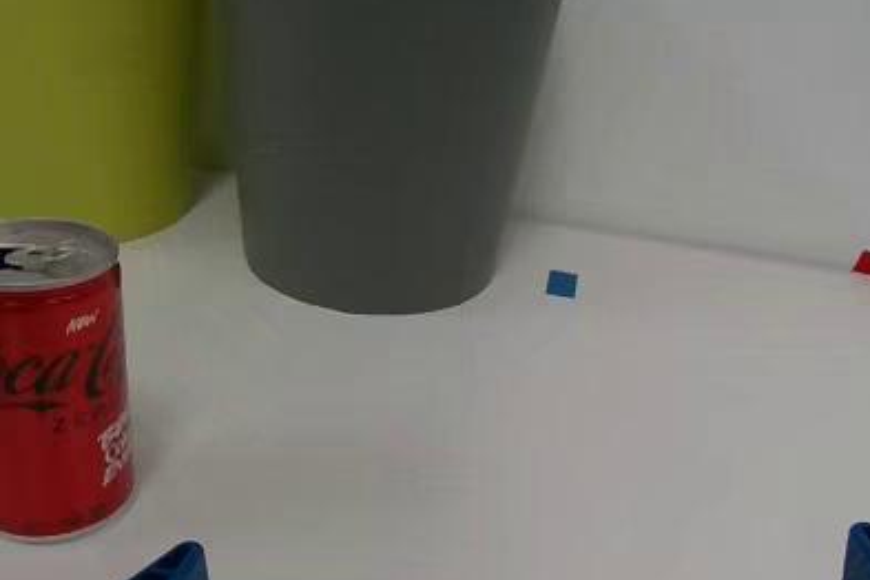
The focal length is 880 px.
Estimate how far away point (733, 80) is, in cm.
61.0
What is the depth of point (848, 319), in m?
0.594
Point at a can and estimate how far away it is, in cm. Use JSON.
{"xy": [63, 384], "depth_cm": 27.8}
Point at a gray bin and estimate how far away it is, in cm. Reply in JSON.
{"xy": [375, 107], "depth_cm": 43.1}
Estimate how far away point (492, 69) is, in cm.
44.3
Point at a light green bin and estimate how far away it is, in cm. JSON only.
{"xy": [91, 18], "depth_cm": 44.9}
